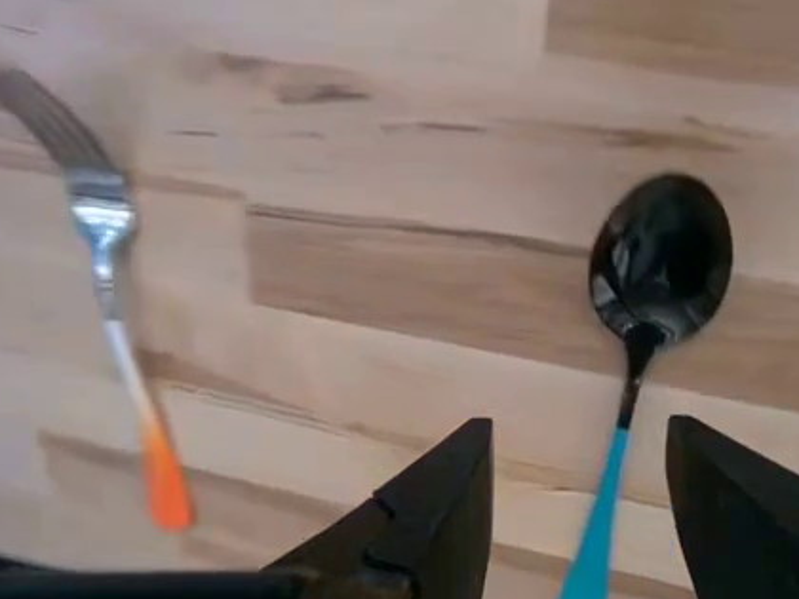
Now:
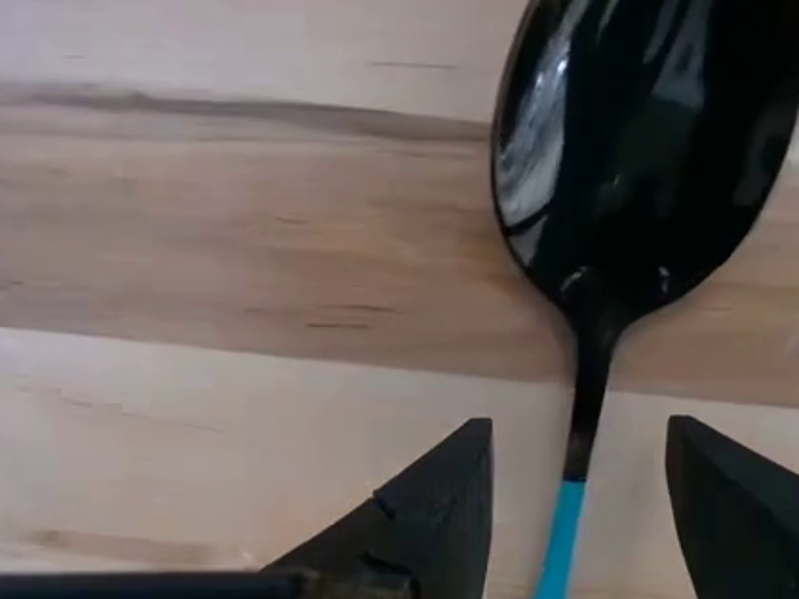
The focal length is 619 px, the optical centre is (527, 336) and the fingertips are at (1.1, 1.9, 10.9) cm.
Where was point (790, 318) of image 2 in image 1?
[748, 355]
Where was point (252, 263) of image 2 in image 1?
[473, 305]
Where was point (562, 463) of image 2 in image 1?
[616, 416]
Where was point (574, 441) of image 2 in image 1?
[624, 407]
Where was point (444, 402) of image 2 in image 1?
[559, 380]
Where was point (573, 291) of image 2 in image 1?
[626, 332]
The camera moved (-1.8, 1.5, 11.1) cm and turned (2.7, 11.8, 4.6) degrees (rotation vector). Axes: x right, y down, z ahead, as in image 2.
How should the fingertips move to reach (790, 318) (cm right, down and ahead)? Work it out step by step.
In image 1: (748, 355)
Lens distortion: small
With the camera's turn undone = (748, 355) rotated by (-2.7, -11.8, -4.6) degrees = (615, 371)
Parallax in x = 615 − 790 = -175 px
Pixels from centre = 615 − 527 = 88 px
Depth = (focal length × move right − pixels from centre × move ahead) ÷ parallax = (619 × (-1.8) − 88 × 11.1) ÷ (-175) = (-1114.2 − 976.8) ÷ (-175) = -2091 ÷ (-175) = 11.9 cm
Right of the camera = (x − centre x) × depth ÷ focal length = (790 − 527) × 11.9 ÷ 619 = 5.1 cm
Down from the camera = (y − centre y) × depth ÷ focal length = (318 − 336) × 11.9 ÷ 619 = -0.3 cm
From the fingertips = (right, down, depth) − fingertips = (5.1, -0.3, 11.9) − (1.1, 1.9, 10.9) = (4.0, -2.2, 1.0) cm
Would the fingertips close on that exact spot? no
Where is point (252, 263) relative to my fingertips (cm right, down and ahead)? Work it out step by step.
In image 1: (473, 305)
Lens distortion: small
With the camera's turn undone = (473, 305) rotated by (-2.7, -11.8, -4.6) degrees = (339, 343)
Parallax in x = 339 − 252 = 87 px
Pixels from centre = 339 − 527 = -188 px
Depth = (focal length × move right − pixels from centre × move ahead) ÷ parallax = (619 × (-1.8) − (-188) × 11.1) ÷ 87 = (-1114.2 − (-2086.8)) ÷ 87 = 972.6 ÷ 87 = 11.2 cm
Right of the camera = (x − centre x) × depth ÷ focal length = (252 − 527) × 11.2 ÷ 619 = -5.0 cm
Down from the camera = (y − centre y) × depth ÷ focal length = (263 − 336) × 11.2 ÷ 619 = -1.3 cm
From the fingertips = (right, down, depth) − fingertips = (-5.0, -1.3, 11.2) − (1.1, 1.9, 10.9) = (-6.1, -3.2, 0.3) cm
Would the fingertips close on that exact spot? no
